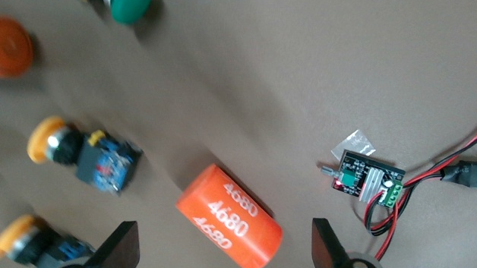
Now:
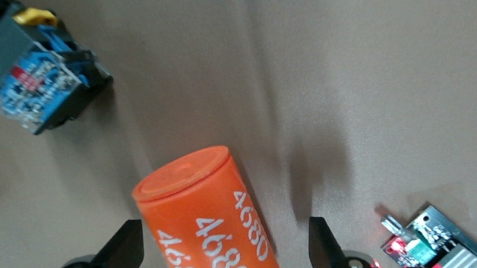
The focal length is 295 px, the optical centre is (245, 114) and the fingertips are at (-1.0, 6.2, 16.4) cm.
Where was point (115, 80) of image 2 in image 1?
[145, 151]
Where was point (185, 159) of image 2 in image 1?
[196, 178]
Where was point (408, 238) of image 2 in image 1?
[337, 174]
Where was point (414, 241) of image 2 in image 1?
[341, 175]
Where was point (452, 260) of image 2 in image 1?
[369, 177]
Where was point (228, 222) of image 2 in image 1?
[225, 201]
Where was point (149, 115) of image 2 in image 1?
[169, 162]
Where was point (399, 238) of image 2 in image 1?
[335, 176]
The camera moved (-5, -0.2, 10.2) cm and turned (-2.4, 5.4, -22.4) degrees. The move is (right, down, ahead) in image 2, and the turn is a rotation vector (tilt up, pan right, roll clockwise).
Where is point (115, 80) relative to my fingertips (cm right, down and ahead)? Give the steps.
In image 1: (145, 151)
Lens distortion: small
With the camera's turn undone = (145, 151) rotated by (2.4, -5.4, 22.4) degrees = (109, 92)
Parallax in y = 92 − 80 = 12 px
Pixels from centre = 92 − 114 = -22 px
Depth = (focal length × move down − pixels from centre × move ahead) ÷ parallax = (295 × (-0.2) − (-22) × 10.2) ÷ 12 = (-59 − (-224.4)) ÷ 12 = 165.4 ÷ 12 = 13.8 cm
Right of the camera = (x − centre x) × depth ÷ focal length = (115 − 245) × 13.8 ÷ 295 = -6.1 cm
Down from the camera = (y − centre y) × depth ÷ focal length = (80 − 114) × 13.8 ÷ 295 = -1.6 cm
Offset = (right, down, depth) − fingertips = (-6.1, -1.6, 13.8) − (-1.0, 6.2, 16.4) = (-5.1, -7.8, -2.6) cm
Is that point where the fingertips would close? no
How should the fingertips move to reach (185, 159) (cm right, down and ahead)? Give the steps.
In image 1: (196, 178)
Lens distortion: small
With the camera's turn undone = (196, 178) rotated by (2.4, -5.4, 22.4) degrees = (149, 138)
Parallax in x = 149 − 185 = -36 px
Pixels from centre = 149 − 245 = -96 px
Depth = (focal length × move right − pixels from centre × move ahead) ÷ parallax = (295 × (-5) − (-96) × 10.2) ÷ (-36) = (-1475 − (-979.2)) ÷ (-36) = -495.8 ÷ (-36) = 13.8 cm
Right of the camera = (x − centre x) × depth ÷ focal length = (185 − 245) × 13.8 ÷ 295 = -2.8 cm
Down from the camera = (y − centre y) × depth ÷ focal length = (159 − 114) × 13.8 ÷ 295 = 2.1 cm
Offset = (right, down, depth) − fingertips = (-2.8, 2.1, 13.8) − (-1.0, 6.2, 16.4) = (-1.8, -4.1, -2.6) cm
Is that point where the fingertips would close? no
